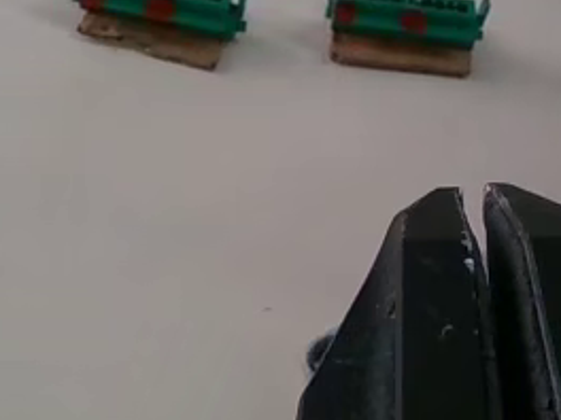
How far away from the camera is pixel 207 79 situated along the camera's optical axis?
0.243 metres

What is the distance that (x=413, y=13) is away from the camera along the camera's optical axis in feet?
0.802

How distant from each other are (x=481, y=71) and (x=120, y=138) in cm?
11.2

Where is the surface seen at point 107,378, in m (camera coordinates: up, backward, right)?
(-0.036, -0.189, -0.036)

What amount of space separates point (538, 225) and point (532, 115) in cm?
18.1

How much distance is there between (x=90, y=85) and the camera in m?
0.237

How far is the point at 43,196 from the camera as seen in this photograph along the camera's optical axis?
0.214m

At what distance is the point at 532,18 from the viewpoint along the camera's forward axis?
275mm

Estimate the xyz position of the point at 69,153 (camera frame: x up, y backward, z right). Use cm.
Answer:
(1.5, -22.3, -5.3)

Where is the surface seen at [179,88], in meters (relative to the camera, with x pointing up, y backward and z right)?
(0.035, -0.240, -0.028)

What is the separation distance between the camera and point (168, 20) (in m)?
0.243

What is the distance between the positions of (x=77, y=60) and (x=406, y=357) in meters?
0.196

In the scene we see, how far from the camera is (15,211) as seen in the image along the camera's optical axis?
21.1cm

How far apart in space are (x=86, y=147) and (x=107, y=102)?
0.016 m

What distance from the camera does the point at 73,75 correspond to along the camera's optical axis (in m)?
0.239

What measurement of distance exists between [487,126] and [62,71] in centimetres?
12.2

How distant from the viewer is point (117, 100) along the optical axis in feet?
0.772
